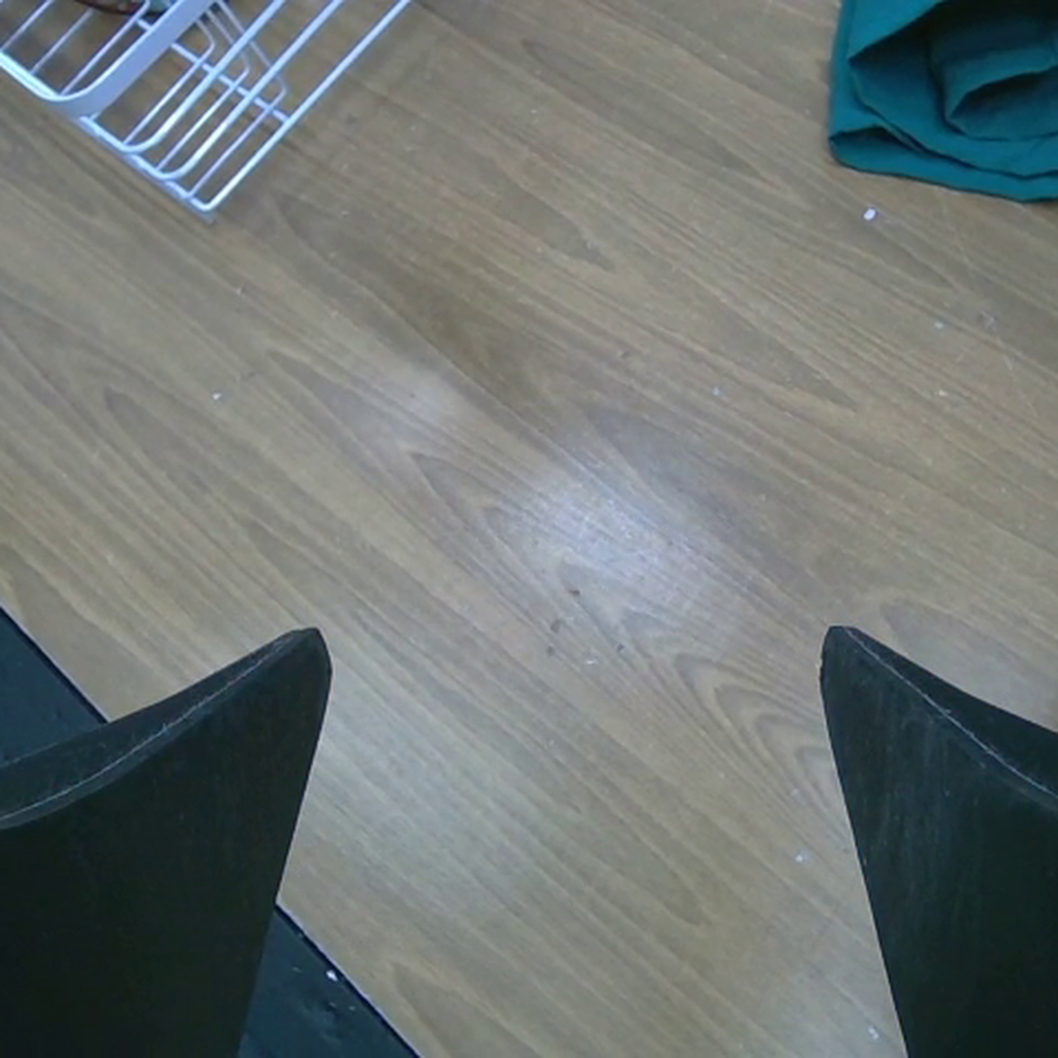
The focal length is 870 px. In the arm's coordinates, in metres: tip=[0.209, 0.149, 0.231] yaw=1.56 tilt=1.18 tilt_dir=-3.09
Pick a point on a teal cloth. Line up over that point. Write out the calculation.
Teal cloth: pixel (1028, 100)
Going straight down, the gripper lands at: (668, 738)
Error right in the image: about 0.174 m
Error up in the image: about 0.277 m
Image right, in the arm's axes = (cos(yaw), sin(yaw)) = (cos(1.56), sin(1.56)) = (0.011, 1.000)
Image up, in the arm's axes = (-sin(yaw), cos(yaw)) = (-1.000, 0.011)
Move = error right * image right + error up * image up = 0.174 * (0.011, 1.000) + 0.277 * (-1.000, 0.011) = (-0.275, 0.177) m
New position = tip + move = (0.209, 0.149) + (-0.275, 0.177) = (-0.066, 0.326) m
Distance to move = sqrt((-0.275)^2 + 0.177^2) = 0.327 m
Lined up before moving (within 0.02 m)? 0.327 >= 0.02, so no
